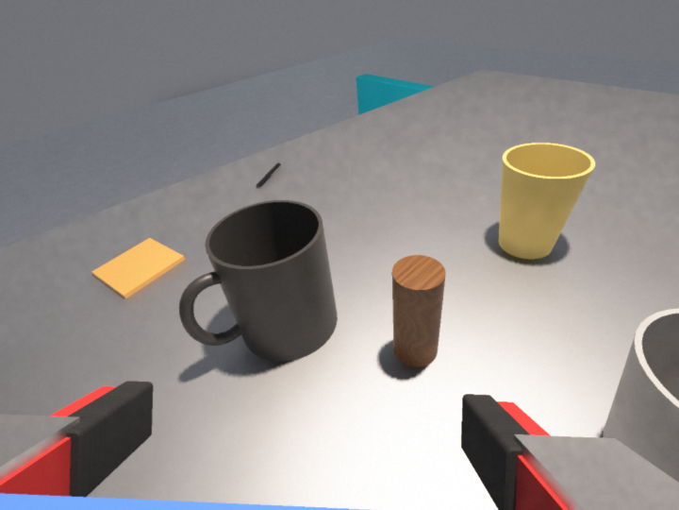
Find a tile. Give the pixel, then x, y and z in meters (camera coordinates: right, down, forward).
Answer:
(138, 267), at (-0.234, 0.015, 0.425)

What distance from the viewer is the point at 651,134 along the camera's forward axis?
0.564 m

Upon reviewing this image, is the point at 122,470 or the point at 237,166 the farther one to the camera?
the point at 237,166

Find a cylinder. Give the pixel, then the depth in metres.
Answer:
[417, 309], 0.250 metres

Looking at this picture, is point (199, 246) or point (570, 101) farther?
point (570, 101)

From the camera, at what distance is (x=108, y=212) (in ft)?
1.811

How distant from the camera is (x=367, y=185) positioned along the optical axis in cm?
53.2

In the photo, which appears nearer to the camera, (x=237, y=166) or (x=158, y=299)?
(x=158, y=299)

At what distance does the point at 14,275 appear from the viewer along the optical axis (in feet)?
1.472

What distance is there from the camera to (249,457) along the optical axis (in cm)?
25.1

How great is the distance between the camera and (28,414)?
11.62 inches

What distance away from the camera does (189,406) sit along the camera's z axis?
28.5 centimetres

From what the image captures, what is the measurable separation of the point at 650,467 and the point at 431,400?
209 millimetres

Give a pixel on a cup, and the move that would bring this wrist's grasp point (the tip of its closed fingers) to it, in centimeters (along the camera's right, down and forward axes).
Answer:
(538,196), offset (18.6, -9.9, 21.4)

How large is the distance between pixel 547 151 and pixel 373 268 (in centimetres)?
20.7

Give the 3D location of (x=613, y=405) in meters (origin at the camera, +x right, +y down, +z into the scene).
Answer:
(0.163, 0.090, 0.218)

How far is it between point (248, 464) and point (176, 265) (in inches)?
10.14

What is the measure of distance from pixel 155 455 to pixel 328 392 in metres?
0.129

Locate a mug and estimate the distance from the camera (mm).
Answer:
(273, 294), 260 mm

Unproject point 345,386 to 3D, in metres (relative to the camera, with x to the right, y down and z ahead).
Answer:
(0.005, 0.102, 0.285)

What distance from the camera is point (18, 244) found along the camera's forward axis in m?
0.506
